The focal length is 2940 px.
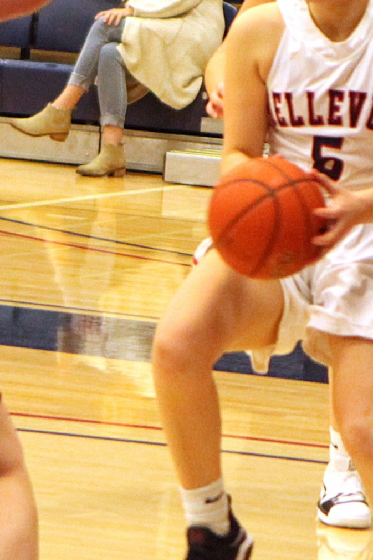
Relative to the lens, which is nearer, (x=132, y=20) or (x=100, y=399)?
(x=100, y=399)

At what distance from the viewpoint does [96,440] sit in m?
7.14

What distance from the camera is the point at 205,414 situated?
199 inches

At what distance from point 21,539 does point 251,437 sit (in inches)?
134

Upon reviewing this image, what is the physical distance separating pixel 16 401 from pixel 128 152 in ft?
27.4

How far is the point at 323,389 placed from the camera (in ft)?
27.9

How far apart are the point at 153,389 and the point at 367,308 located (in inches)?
121

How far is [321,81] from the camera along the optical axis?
16.5ft

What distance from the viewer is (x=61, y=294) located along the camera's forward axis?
10.2m

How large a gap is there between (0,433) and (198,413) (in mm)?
1013

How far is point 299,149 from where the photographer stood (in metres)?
5.17

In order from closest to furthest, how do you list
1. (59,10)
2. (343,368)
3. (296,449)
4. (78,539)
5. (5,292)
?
(343,368) → (78,539) → (296,449) → (5,292) → (59,10)

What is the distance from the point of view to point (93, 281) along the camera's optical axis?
10608 mm

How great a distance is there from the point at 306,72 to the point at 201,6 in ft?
34.7

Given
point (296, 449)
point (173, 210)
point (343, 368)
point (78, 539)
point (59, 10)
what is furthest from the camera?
point (59, 10)

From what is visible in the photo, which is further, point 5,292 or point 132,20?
point 132,20

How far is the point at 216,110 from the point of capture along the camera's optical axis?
18.1 ft

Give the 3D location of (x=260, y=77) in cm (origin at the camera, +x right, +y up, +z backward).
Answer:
(13, 36, -517)

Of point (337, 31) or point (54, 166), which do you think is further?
point (54, 166)

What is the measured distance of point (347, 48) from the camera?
5.02 metres

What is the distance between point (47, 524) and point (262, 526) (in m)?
0.48

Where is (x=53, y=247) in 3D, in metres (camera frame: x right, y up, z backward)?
(-0.53, 0.13, -11.70)

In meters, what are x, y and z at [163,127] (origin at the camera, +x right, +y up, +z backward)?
(-0.12, 0.83, -15.96)
